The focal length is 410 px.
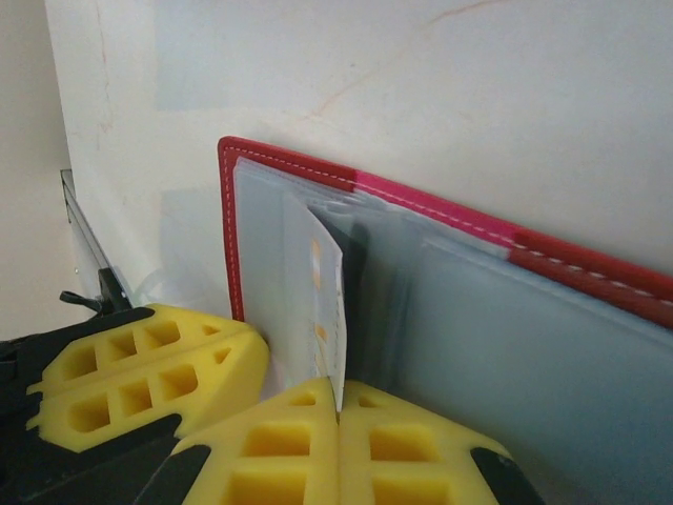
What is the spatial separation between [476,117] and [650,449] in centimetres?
6.1

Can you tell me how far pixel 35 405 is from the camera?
0.11 meters

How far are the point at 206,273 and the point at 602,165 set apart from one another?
0.562 feet

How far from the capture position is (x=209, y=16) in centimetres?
14.5

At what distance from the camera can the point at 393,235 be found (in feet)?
0.31

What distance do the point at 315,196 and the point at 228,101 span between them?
0.06m

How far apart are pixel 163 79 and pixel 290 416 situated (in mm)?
177

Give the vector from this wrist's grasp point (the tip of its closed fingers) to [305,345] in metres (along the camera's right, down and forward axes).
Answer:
(-0.010, -0.007, 0.027)

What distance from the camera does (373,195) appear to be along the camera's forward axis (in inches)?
3.80

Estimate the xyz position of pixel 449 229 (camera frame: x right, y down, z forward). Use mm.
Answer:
(23, -5, 84)

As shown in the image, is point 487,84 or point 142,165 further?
point 142,165

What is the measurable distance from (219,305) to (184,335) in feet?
0.20

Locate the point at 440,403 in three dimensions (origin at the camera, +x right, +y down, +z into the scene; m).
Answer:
(0.024, 0.035, 0.095)

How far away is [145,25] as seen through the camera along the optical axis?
196 millimetres

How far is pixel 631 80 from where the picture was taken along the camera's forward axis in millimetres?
56

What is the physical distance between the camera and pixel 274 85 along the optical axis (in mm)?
122

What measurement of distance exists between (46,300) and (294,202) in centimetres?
63.8

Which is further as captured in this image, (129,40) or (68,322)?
(68,322)

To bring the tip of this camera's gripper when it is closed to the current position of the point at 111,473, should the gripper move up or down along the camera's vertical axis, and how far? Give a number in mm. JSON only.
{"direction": "down", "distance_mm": 22}

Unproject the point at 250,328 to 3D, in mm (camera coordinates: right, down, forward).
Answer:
(-28, 26, 140)

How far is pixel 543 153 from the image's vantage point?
6.7cm

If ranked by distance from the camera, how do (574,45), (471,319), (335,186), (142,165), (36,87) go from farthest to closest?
(36,87)
(142,165)
(335,186)
(471,319)
(574,45)

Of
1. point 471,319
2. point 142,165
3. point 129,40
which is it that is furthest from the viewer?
point 142,165

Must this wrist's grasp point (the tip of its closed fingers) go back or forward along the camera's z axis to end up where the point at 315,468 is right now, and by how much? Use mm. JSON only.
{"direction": "back", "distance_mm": 36}

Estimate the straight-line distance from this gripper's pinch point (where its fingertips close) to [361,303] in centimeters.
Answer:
2.5

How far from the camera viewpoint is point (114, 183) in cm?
31.4
